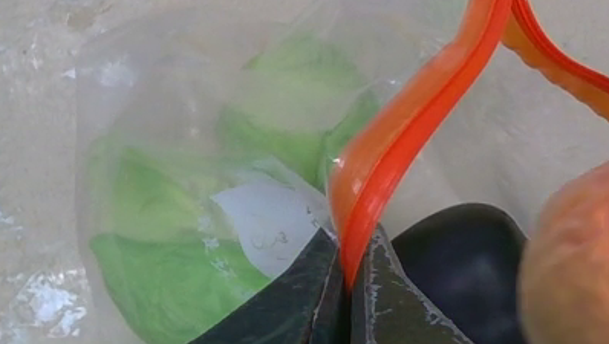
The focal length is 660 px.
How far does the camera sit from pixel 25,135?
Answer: 36.6 centimeters
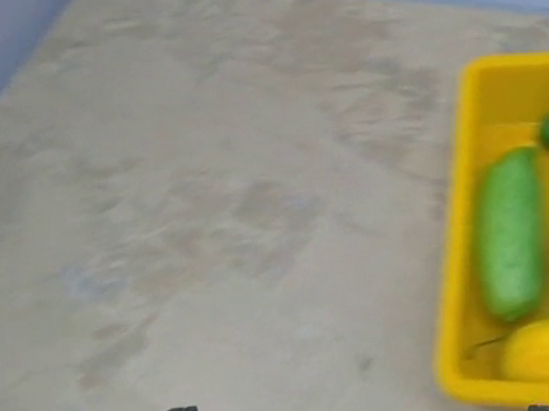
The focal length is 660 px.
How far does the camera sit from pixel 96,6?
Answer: 75.3 centimeters
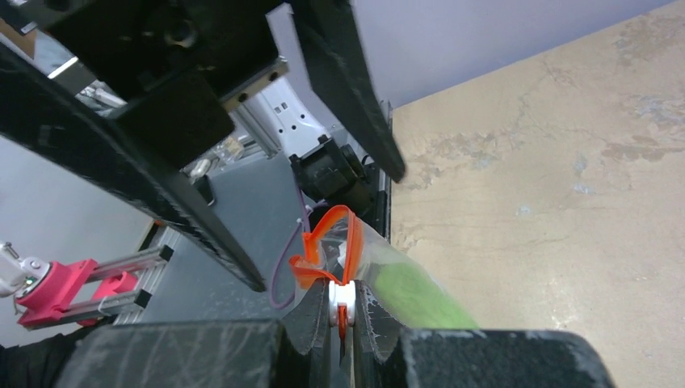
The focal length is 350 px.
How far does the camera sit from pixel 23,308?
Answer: 80.9 centimeters
